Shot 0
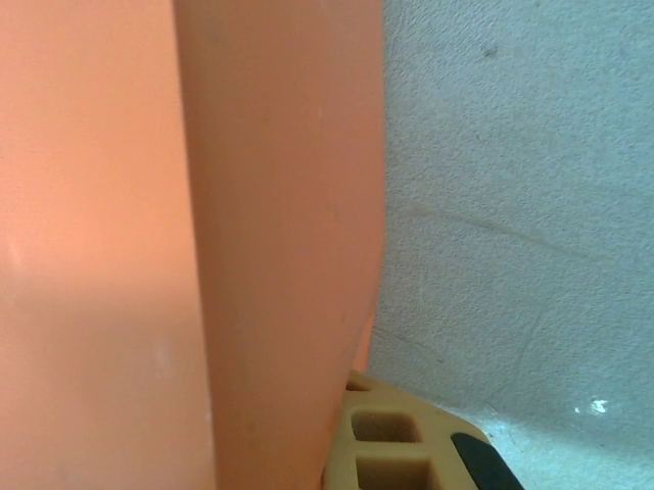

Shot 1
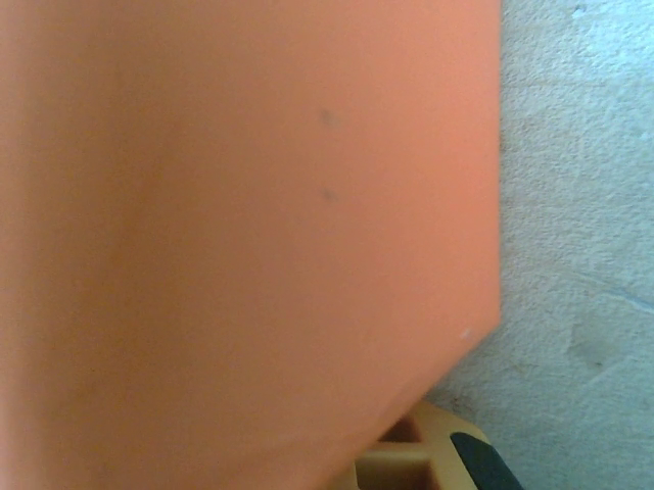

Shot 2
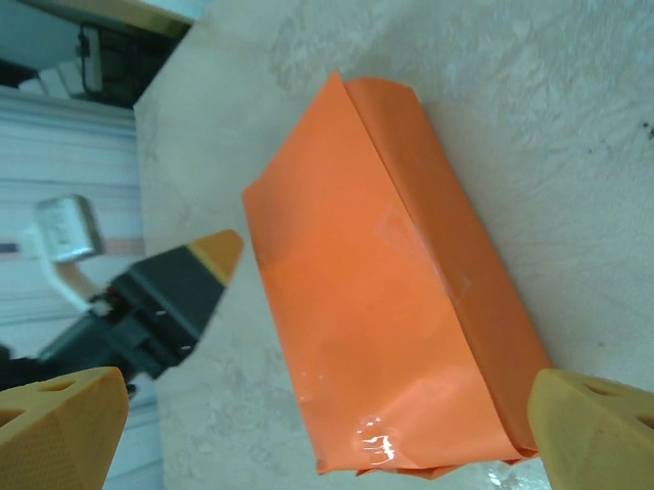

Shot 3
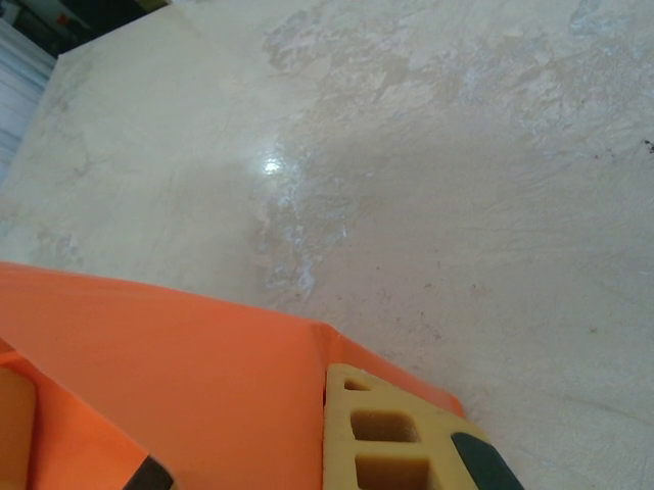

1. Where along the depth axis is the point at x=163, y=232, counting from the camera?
about 37.6 cm
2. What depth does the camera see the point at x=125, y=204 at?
about 42.3 cm
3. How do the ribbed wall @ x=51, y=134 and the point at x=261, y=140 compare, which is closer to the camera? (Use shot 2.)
the point at x=261, y=140
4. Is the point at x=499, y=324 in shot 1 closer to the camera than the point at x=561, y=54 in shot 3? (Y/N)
Y
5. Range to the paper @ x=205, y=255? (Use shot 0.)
about 4.1 cm
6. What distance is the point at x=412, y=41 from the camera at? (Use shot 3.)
about 32.3 cm
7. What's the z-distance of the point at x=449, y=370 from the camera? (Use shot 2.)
about 18.7 cm
